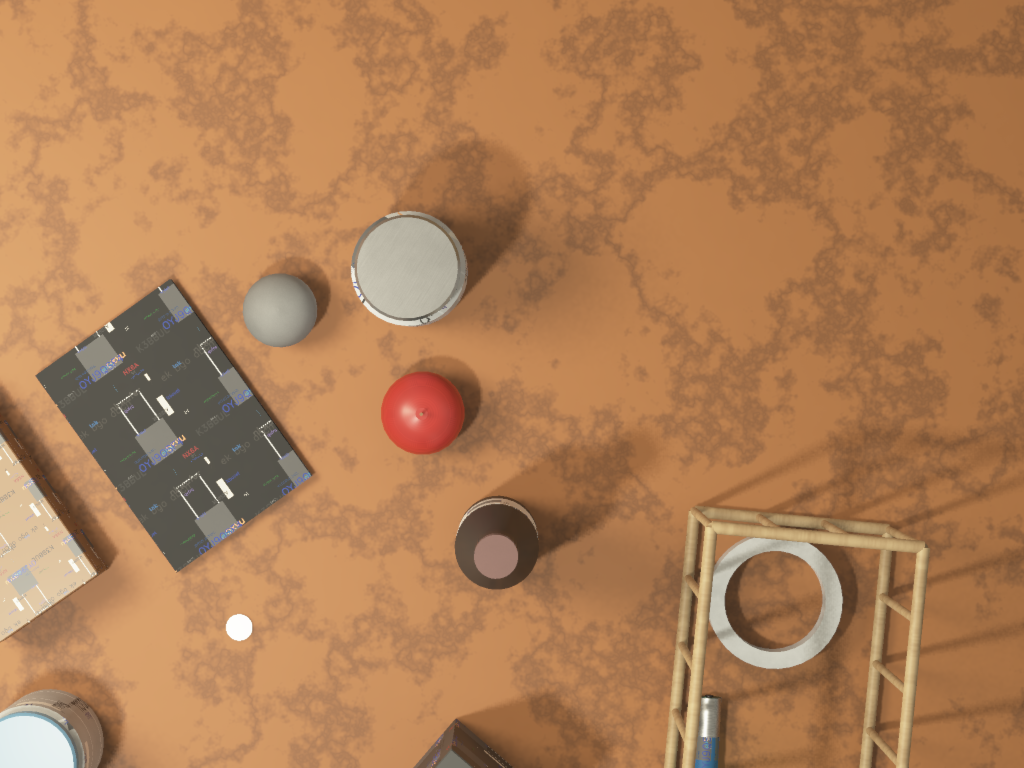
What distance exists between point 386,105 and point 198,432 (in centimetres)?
28.4

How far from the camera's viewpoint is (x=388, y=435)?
2.263 m

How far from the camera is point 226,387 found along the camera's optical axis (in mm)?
2288

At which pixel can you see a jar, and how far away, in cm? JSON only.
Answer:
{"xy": [409, 269], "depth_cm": 216.4}

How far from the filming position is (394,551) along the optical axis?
2.300 m

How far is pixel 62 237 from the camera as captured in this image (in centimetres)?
229.7

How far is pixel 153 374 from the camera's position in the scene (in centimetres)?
228.8

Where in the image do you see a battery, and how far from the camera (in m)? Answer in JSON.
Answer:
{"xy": [708, 732], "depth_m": 2.284}

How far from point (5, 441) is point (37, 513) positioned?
0.190ft

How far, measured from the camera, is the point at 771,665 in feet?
7.472

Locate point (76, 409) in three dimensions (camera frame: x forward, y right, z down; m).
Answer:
(2.289, -0.328, 0.019)

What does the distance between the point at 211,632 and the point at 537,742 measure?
26.0 centimetres

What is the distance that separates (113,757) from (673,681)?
16.84 inches

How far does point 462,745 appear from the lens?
218.9cm

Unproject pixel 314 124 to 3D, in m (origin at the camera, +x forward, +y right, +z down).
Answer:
(2.296, -0.149, -0.196)

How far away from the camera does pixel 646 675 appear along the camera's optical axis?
230.2 cm
